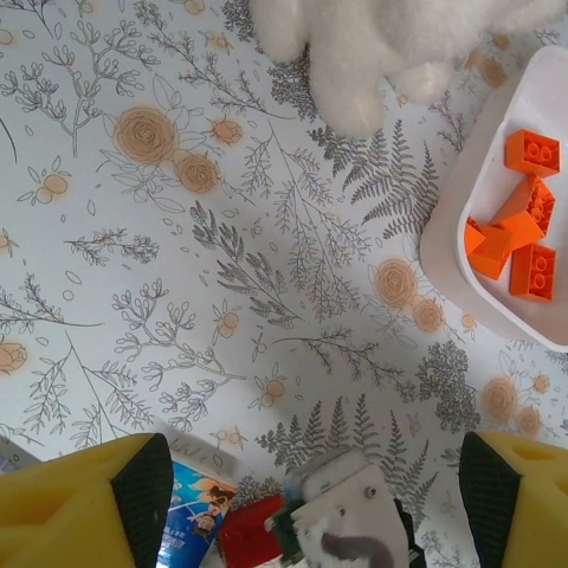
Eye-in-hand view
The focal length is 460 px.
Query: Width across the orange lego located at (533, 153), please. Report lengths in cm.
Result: 5.4 cm
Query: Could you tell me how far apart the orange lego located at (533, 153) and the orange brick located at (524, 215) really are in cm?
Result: I'd say 7.8 cm.
